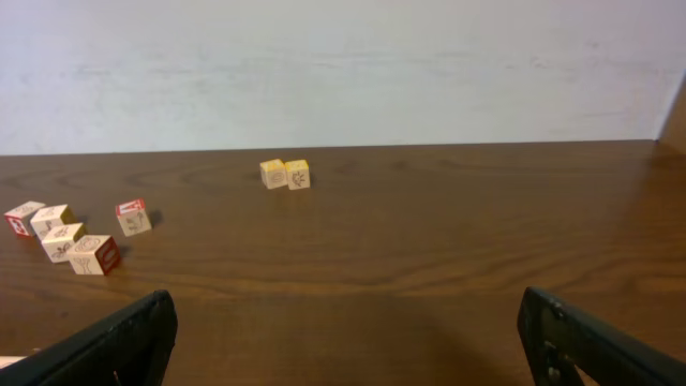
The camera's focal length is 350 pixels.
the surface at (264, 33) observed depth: 0.518 m
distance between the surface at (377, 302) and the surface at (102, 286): 0.269 m
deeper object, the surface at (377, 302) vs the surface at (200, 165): The surface at (200, 165)
